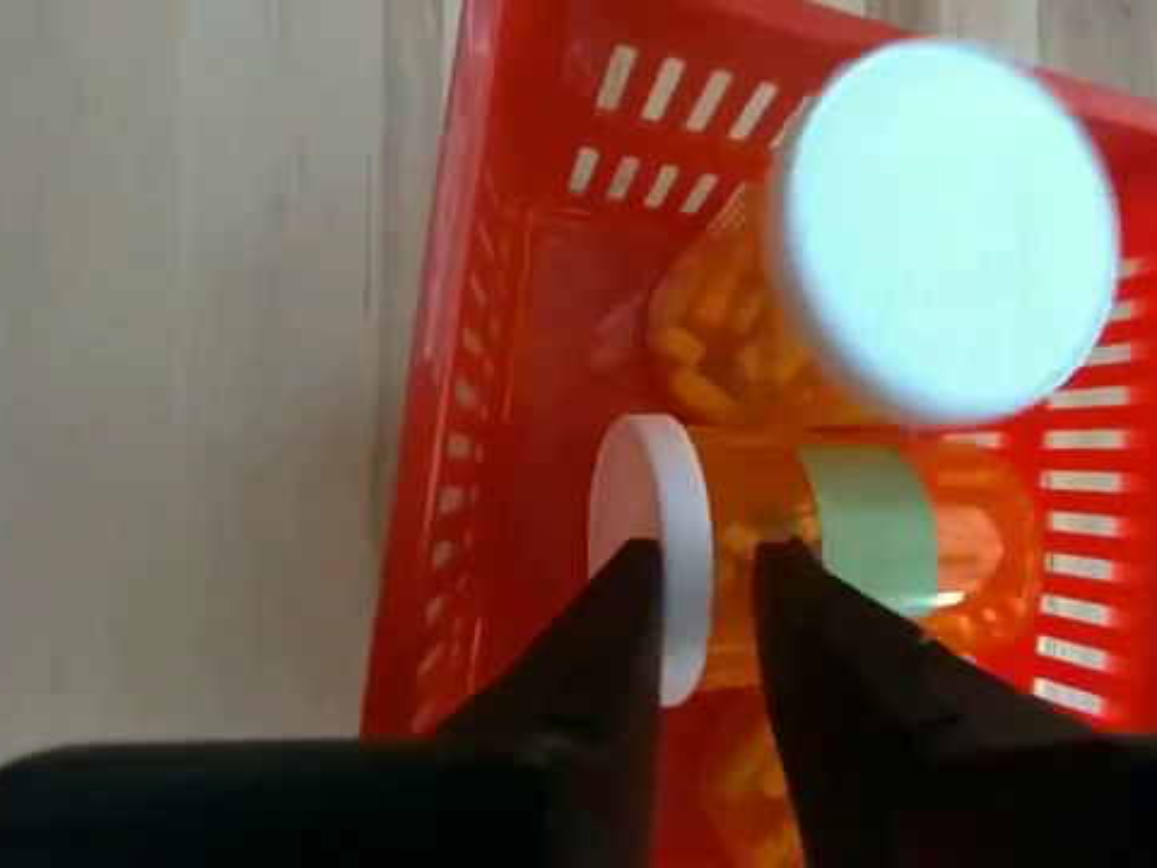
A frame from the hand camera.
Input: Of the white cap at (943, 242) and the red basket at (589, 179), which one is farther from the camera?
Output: The red basket
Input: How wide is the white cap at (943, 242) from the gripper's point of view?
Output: Approx. 4.2 cm
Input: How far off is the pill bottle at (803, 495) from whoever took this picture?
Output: Approx. 10.5 cm
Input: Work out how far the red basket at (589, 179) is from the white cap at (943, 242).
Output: Approx. 7.1 cm
